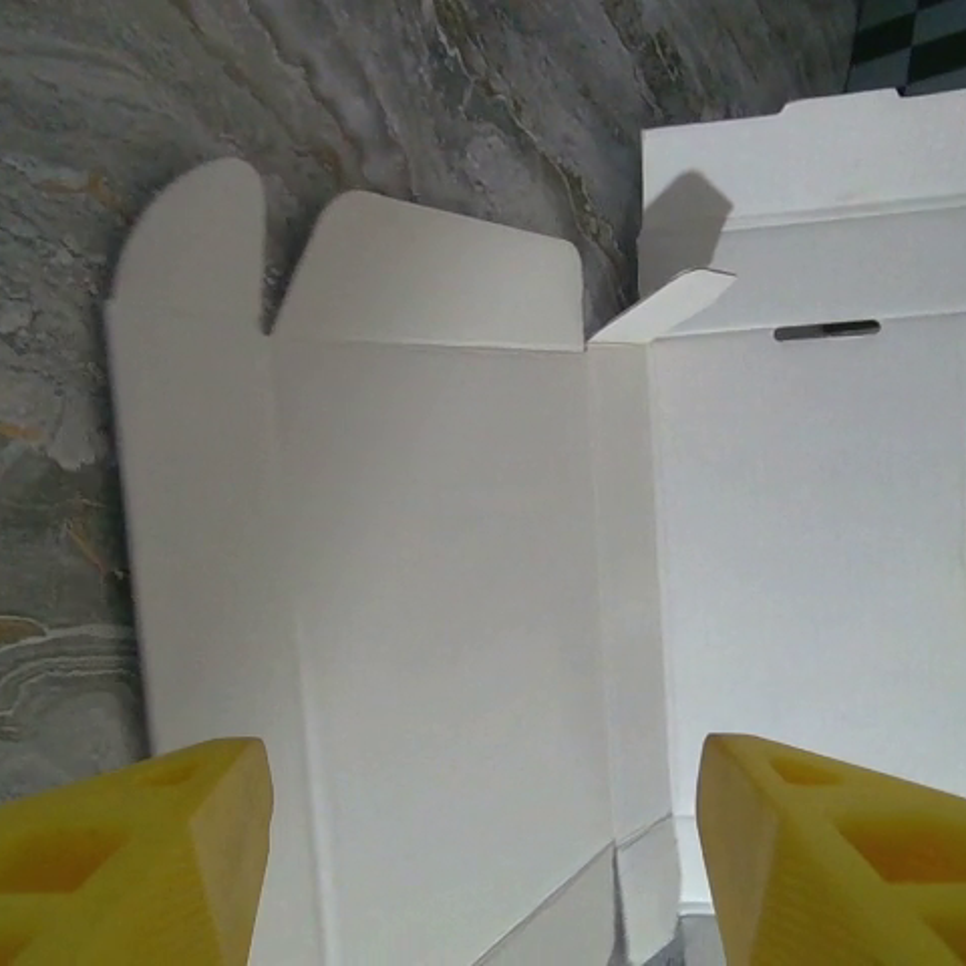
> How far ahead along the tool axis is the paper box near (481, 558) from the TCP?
143 millimetres
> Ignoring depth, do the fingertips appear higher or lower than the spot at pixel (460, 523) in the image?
lower
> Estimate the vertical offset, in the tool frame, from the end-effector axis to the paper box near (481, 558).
down: 55 millimetres
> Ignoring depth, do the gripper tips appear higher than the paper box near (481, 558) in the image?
no
